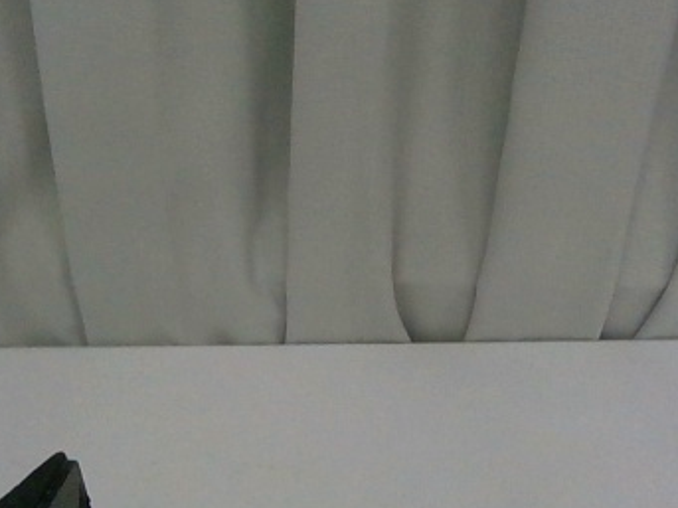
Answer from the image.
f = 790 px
Could you work out the distance between the surface at (603, 44) and the surface at (155, 101)? (in cm) Number only.
24.6

Please tell me the depth of the surface at (659, 370) as seen from the camera. (in cm) Number only.
55.4

The surface at (111, 66): less than 70 cm from camera? (Y/N)
Y

Tell me the distance from the viewpoint to the surface at (155, 101). (in cm) Number only.
44.3

Checking: how far is the surface at (512, 352) from my camera right now? (in cm) Number only.
57.0

Does the surface at (603, 44) fall at a range of less than 50 cm from the camera? (Y/N)
Y

